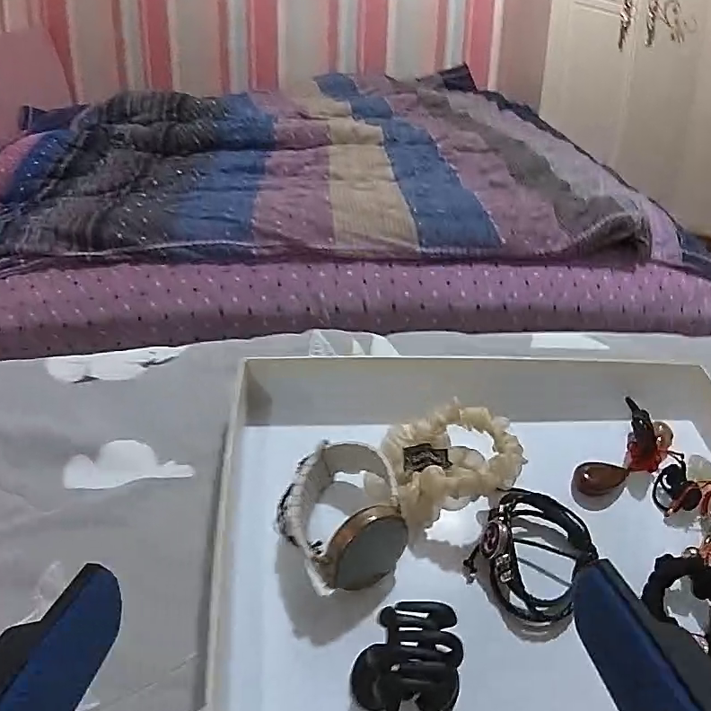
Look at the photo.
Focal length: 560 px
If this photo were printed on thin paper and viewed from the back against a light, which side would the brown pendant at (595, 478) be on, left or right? Left
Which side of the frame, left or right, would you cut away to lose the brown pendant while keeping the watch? Right
